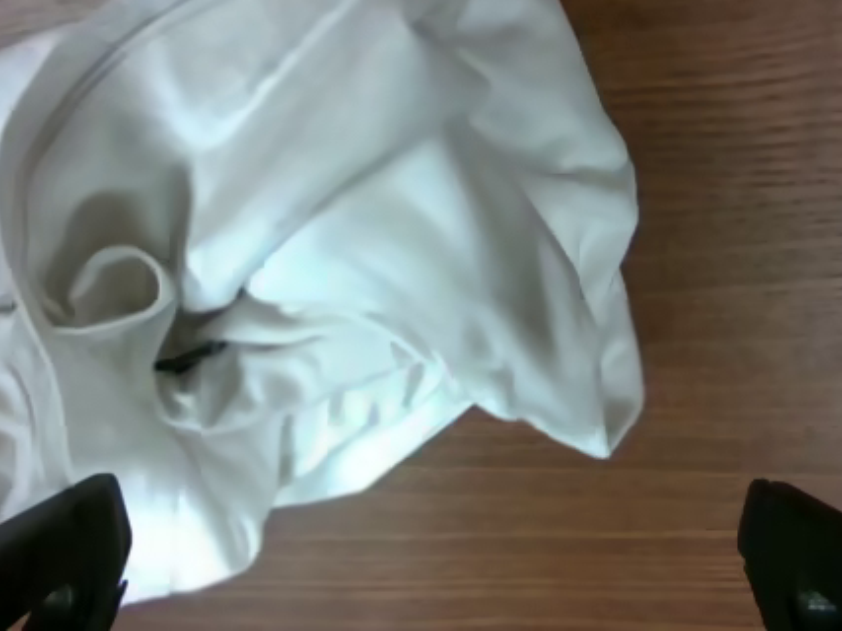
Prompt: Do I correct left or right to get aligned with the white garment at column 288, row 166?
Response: Left.

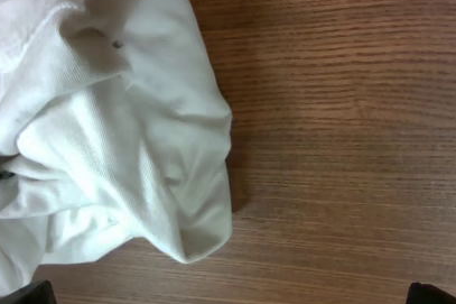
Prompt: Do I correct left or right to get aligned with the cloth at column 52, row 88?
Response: Left.

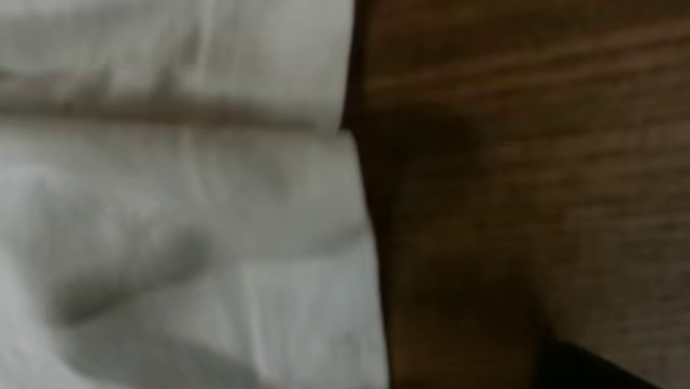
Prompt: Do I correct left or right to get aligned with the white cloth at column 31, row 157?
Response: Left.

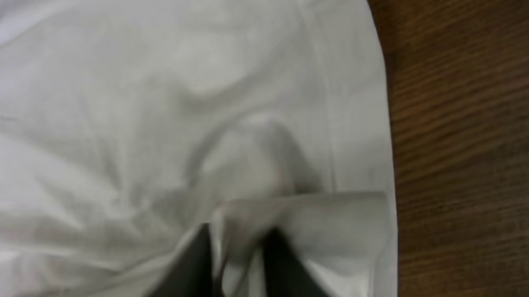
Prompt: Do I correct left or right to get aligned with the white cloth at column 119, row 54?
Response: Left.

